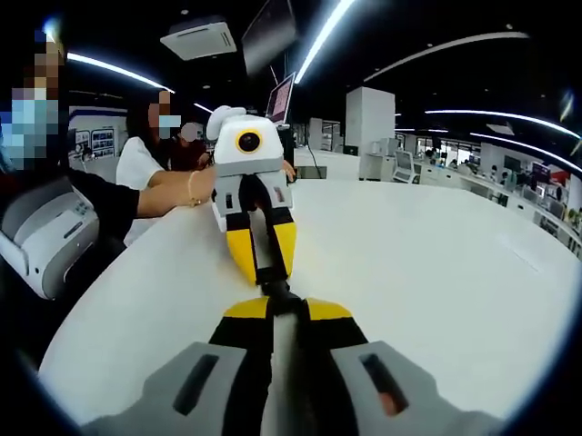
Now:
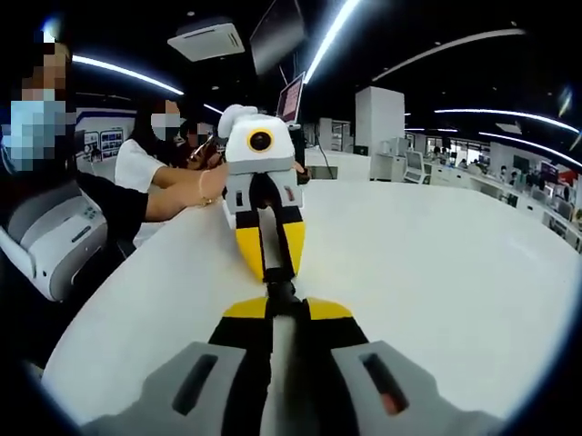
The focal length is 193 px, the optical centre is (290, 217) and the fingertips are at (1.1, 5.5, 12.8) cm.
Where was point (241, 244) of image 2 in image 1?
[232, 246]
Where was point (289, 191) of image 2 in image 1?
[279, 192]
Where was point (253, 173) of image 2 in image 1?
[242, 174]
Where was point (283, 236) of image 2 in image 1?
[274, 237]
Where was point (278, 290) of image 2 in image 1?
[274, 288]
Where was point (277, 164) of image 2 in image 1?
[266, 165]
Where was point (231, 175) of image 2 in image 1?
[220, 177]
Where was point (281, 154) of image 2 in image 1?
[270, 155]
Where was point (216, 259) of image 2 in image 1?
[208, 259]
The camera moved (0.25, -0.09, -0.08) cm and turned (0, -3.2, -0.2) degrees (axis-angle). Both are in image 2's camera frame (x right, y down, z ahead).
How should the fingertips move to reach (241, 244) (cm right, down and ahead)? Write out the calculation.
Match in image 1: (232, 246)
Lens distortion: small
With the camera's turn undone = (232, 246) rotated by (0, 3.2, 0.2) degrees = (243, 245)
Disparity in x = 243 − 241 = 2 px, too small to triangulate
Depth ≈ 16.7 cm
Right of the camera ≈ -4.4 cm
Down from the camera ≈ 2.4 cm
From the fingertips = (right, down, depth) − fingertips = (-4.4, 2.4, 16.7) − (1.1, 5.5, 12.8) = (-5.5, -3.1, 3.9) cm
Between the fingers? no
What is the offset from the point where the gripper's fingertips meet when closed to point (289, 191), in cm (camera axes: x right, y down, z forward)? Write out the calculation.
Match in image 1: (279, 192)
Lens distortion: small
With the camera's turn undone = (279, 192) rotated by (0, 3.2, 0.2) degrees = (290, 192)
Disparity in x = 290 − 289 = 1 px, too small to triangulate
Depth ≈ 19.5 cm
Right of the camera = (x − centre x) × depth ÷ focal length = (289 − 290) × 19.5 ÷ 193 = -0.1 cm
Down from the camera = (y − centre y) × depth ÷ focal length = (191 − 217) × 19.5 ÷ 193 = -2.6 cm
From the fingertips = (right, down, depth) − fingertips = (-0.1, -2.6, 19.5) − (1.1, 5.5, 12.8) = (-1.2, -8.1, 6.7) cm
Between the fingers? no
